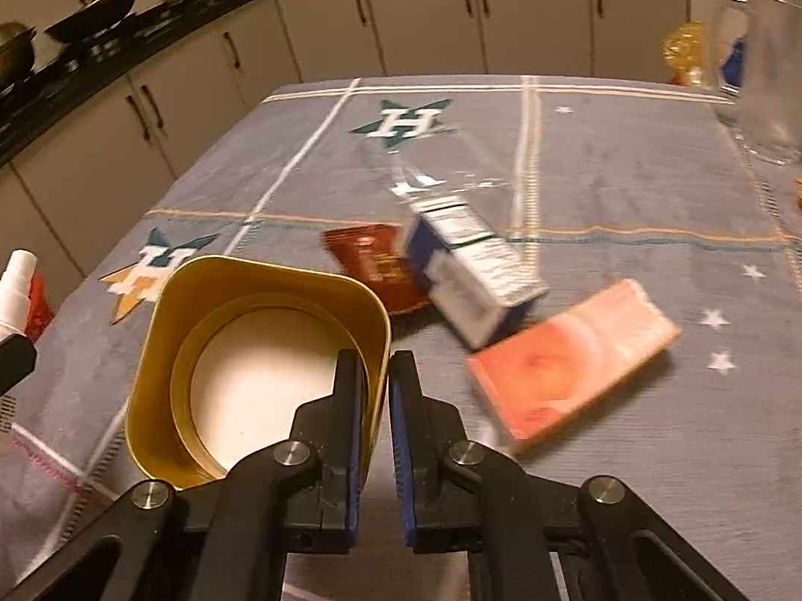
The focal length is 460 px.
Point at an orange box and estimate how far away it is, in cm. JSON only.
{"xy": [573, 359], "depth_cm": 18.7}
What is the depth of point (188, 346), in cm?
13.4
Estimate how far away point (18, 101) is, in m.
0.894
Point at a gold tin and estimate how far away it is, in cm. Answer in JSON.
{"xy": [256, 363], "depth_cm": 13.4}
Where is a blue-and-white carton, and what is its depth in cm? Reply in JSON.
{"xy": [472, 274], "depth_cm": 21.0}
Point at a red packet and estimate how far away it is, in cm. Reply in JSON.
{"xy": [371, 263], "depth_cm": 25.5}
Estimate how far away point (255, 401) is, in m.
0.130
